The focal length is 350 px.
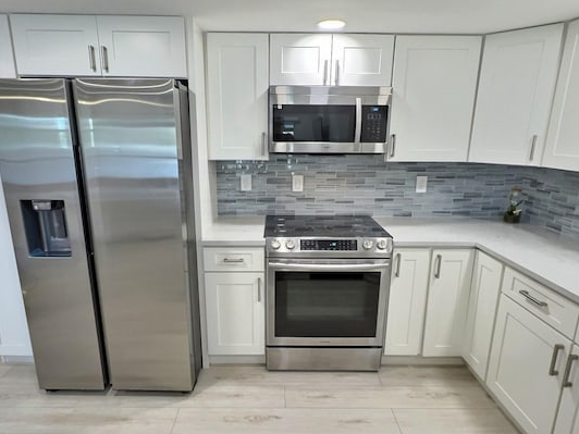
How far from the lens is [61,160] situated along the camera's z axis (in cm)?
178

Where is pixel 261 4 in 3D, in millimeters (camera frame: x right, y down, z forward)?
(-139, -1044, 1750)

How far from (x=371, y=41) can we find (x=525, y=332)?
188 cm

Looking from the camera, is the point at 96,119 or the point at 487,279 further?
the point at 487,279

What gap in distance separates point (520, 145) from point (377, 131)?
0.89 metres

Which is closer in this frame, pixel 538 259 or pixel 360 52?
pixel 538 259

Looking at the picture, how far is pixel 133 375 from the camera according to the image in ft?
6.85

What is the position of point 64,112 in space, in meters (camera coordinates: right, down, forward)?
(-1.12, -0.52, 1.73)

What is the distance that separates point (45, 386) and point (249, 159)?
1923mm

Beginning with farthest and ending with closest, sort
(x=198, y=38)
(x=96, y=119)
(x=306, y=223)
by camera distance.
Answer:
(x=306, y=223) > (x=198, y=38) > (x=96, y=119)

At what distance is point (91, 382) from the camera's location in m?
2.10

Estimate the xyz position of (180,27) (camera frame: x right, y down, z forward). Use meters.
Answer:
(-0.60, -1.03, 1.91)

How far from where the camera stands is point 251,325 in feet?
7.62

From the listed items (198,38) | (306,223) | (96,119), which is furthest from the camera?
(306,223)

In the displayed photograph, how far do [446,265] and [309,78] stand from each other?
1.49m

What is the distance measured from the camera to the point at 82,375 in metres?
2.09

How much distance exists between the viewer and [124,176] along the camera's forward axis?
180 cm

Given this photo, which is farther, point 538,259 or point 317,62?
point 317,62

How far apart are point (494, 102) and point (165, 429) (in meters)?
2.79

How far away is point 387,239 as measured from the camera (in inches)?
86.8

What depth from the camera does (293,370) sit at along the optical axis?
239 centimetres

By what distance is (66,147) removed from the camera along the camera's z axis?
5.79 ft

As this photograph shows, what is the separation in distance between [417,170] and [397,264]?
875 mm
